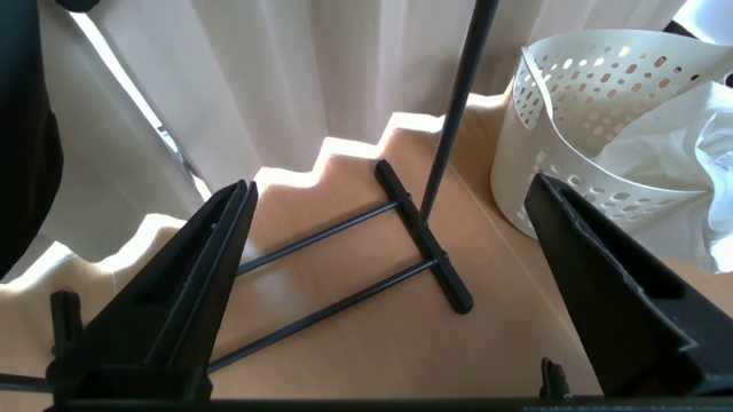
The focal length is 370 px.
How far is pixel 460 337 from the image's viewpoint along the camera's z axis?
76.5cm

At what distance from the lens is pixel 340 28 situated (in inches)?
26.74

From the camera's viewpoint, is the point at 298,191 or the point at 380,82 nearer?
the point at 380,82

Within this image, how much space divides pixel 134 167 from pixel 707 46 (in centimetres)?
108.5

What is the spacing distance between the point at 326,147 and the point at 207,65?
406mm

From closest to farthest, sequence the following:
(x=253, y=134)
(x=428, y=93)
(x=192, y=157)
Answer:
(x=192, y=157) → (x=253, y=134) → (x=428, y=93)

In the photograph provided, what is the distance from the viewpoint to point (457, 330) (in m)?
0.77

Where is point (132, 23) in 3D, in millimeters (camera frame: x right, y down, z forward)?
(-286, -225, 468)

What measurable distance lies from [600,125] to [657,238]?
31.9 cm

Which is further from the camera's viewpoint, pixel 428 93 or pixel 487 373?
pixel 428 93

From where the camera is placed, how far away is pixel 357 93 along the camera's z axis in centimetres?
81.3

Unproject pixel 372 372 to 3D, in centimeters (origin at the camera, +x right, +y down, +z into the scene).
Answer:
(2.1, 33.1, 73.5)

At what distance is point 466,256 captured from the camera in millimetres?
854

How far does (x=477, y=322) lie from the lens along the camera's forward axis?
2.562ft

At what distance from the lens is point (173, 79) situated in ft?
1.86

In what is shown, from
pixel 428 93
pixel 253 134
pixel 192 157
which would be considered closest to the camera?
pixel 192 157

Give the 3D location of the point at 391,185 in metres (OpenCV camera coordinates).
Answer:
(0.070, -0.043, 0.917)

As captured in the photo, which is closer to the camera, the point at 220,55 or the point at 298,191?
the point at 220,55

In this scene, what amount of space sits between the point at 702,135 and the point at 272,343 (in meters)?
0.83

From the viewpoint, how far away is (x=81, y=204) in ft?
2.35

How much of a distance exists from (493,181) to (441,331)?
0.37 meters

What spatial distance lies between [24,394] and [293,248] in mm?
580

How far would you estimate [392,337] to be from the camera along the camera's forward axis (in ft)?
2.52
